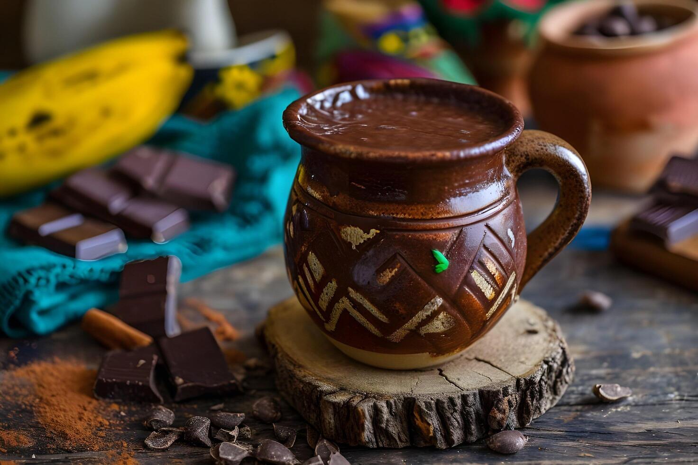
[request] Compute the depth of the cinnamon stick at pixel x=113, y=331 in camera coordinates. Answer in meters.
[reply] 0.463 m.
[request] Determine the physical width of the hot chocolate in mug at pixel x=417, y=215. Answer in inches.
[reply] 4.3 in.
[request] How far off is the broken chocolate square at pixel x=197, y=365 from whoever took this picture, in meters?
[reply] 0.434 m.
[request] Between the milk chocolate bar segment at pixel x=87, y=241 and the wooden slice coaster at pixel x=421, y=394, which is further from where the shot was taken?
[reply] The milk chocolate bar segment.
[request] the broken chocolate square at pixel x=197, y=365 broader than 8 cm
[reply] Nope.
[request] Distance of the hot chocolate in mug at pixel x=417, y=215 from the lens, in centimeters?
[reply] 37.9 cm.
